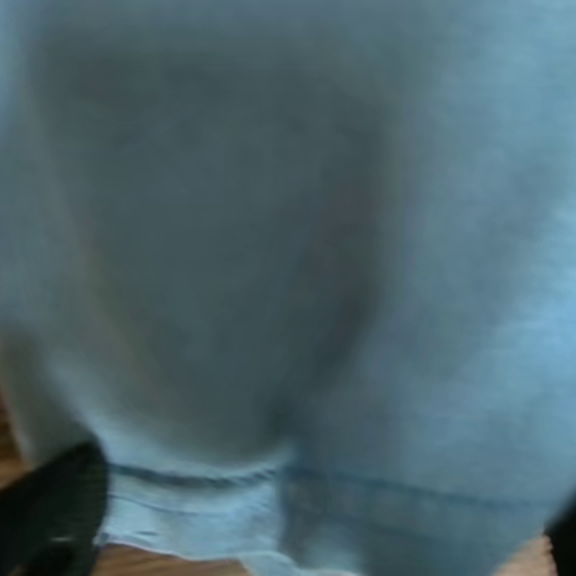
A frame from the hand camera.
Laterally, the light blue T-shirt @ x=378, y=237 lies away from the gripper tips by 8 millimetres right.
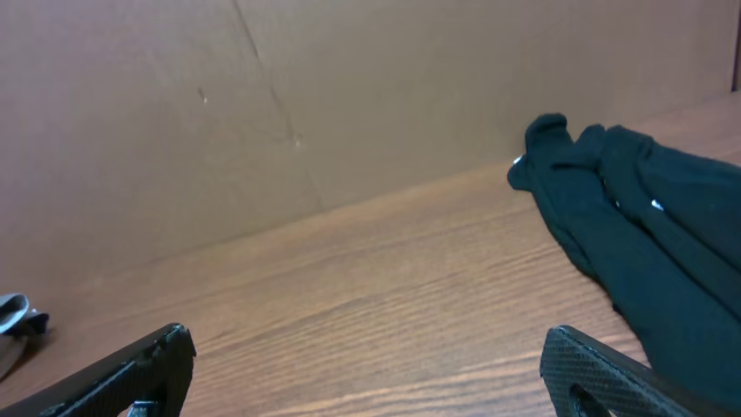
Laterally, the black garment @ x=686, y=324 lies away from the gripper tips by 214 millimetres right.
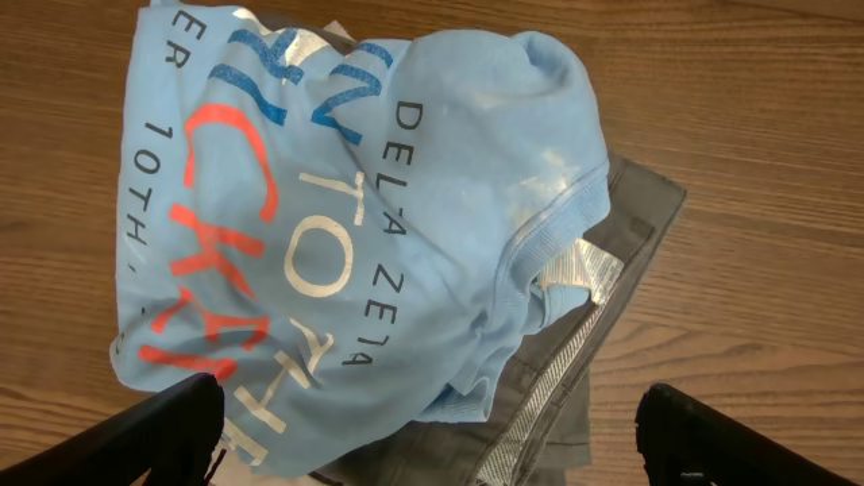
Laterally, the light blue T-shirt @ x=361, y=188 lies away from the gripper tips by 32 millimetres left.
